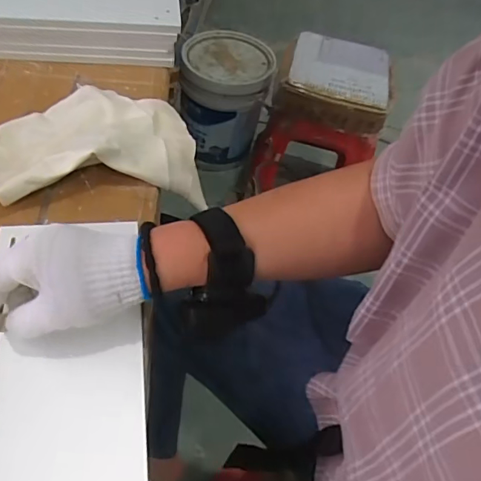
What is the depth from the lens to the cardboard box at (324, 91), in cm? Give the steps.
Edge pixels: (281, 69), (391, 98)
True span across the line of sight ≈ 31.5 cm
Apparent span = √((391 - 281)² + (98 - 69)²) = 114 px
Focal length ≈ 480 px
Distance = focal length × true span / apparent span = 480 × 31.5 / 114 = 132.6 cm
